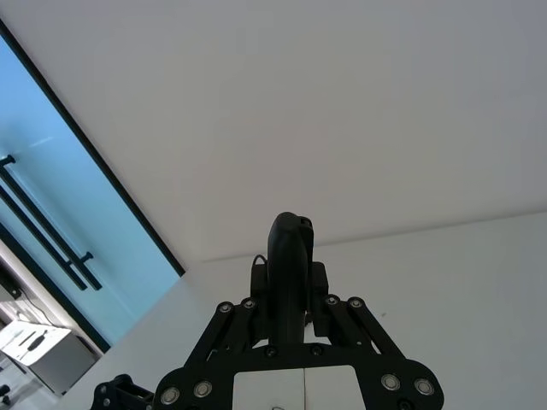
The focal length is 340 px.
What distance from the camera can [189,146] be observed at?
0.680 metres

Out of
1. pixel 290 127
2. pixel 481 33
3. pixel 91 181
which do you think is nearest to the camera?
pixel 481 33

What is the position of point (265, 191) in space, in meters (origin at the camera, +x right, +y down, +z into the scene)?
(-0.019, -0.026, 0.667)

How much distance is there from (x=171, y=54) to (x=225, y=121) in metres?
0.143

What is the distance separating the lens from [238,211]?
0.730 m

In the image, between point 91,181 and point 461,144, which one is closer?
point 461,144

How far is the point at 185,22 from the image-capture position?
52.7 cm

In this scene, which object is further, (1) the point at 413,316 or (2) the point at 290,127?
(2) the point at 290,127

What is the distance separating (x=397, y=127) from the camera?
495mm

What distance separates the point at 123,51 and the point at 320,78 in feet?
1.234

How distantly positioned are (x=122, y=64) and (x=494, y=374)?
72.4cm

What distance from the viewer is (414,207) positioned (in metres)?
0.560

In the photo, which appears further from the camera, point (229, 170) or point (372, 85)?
point (229, 170)

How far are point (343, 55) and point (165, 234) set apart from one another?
0.645 meters

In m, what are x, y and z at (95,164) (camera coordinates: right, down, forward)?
(-0.458, -0.103, 0.850)

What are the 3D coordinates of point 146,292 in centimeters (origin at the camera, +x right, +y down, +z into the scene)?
(-43.2, 29.4, 112.3)

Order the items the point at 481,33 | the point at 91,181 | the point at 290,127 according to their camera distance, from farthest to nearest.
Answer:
the point at 91,181 > the point at 290,127 > the point at 481,33

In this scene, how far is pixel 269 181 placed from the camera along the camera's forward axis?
2.129 ft

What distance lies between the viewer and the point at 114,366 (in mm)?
605

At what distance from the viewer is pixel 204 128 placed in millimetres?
638

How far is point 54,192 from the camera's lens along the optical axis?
1.013m

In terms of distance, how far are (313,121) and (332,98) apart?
0.050m

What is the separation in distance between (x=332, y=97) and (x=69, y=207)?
90.1cm
